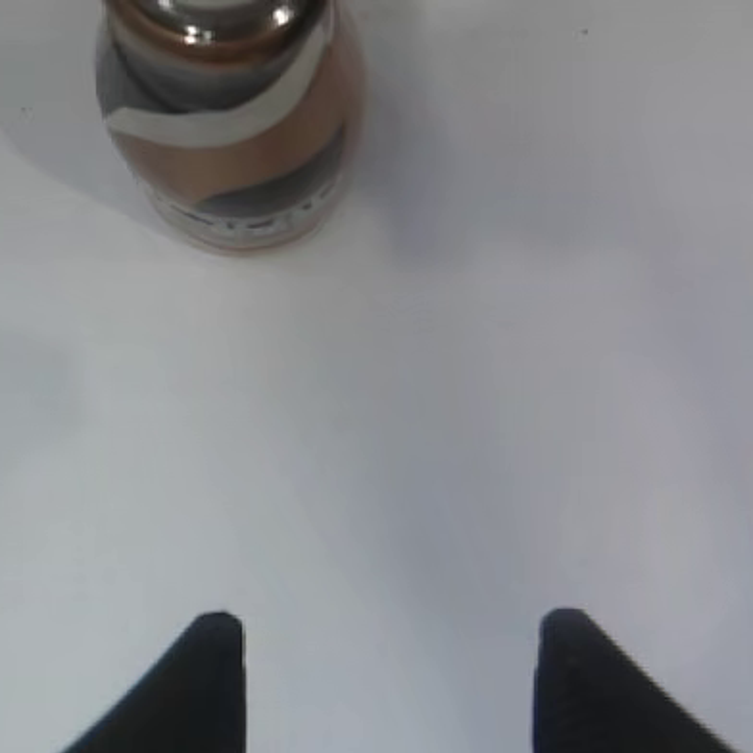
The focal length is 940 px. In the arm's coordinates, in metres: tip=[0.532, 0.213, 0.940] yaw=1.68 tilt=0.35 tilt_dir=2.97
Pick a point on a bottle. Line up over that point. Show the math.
Bottle: at (231, 108)
Going straight down, the gripper lands at: (326, 517)
Gap right in the picture ≈ -0.024 m
Gap up in the picture ≈ 0.086 m
Picture right, in the arm's axes = (cos(yaw), sin(yaw)) = (cos(1.68), sin(1.68)) = (-0.109, 0.994)
Picture up, in the arm's axes = (-sin(yaw), cos(yaw)) = (-0.994, -0.109)
Move = gap right * picture right + gap up * picture up = -0.024 * (-0.109, 0.994) + 0.086 * (-0.994, -0.109) = (-0.083, -0.033) m
Target = tip + move = (0.532, 0.213) + (-0.083, -0.033) = (0.449, 0.180) m
Length of the move = sqrt((-0.083)^2 + (-0.033)^2) = 0.089 m
Lined up before the move (within 0.02 m)? 0.089 >= 0.02, so no
